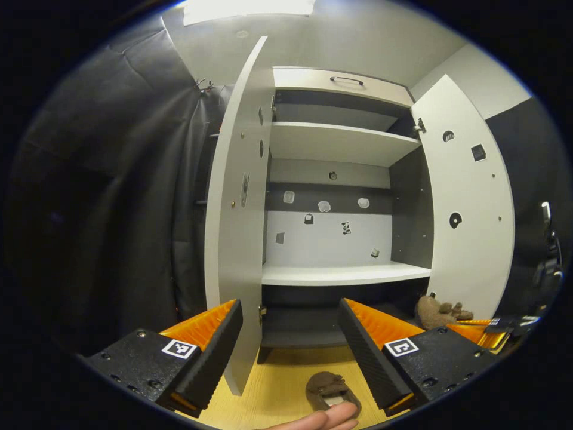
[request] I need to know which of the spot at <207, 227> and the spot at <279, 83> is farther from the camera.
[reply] The spot at <279, 83>.
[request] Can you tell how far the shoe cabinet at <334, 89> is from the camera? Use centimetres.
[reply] About 47.1 cm.
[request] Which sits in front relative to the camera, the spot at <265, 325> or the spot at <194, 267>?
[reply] The spot at <265, 325>.
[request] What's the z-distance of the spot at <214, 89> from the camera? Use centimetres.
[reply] About 80.9 cm.
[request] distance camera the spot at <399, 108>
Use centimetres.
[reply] About 48.8 cm.
